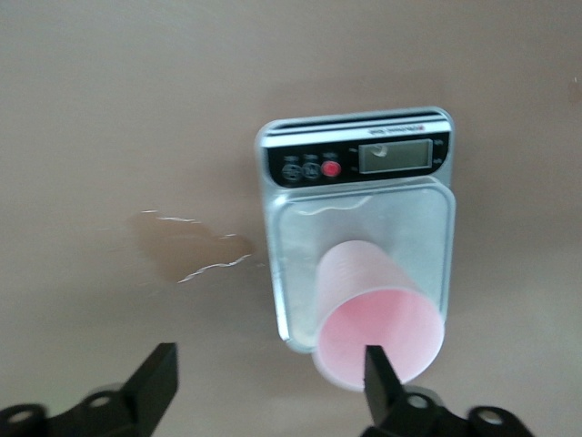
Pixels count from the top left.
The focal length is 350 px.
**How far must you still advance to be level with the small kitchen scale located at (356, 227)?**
117 millimeters

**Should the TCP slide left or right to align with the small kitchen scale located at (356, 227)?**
right

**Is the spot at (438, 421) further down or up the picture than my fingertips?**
down

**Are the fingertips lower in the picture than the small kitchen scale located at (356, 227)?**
yes

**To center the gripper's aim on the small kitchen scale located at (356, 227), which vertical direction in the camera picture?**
up

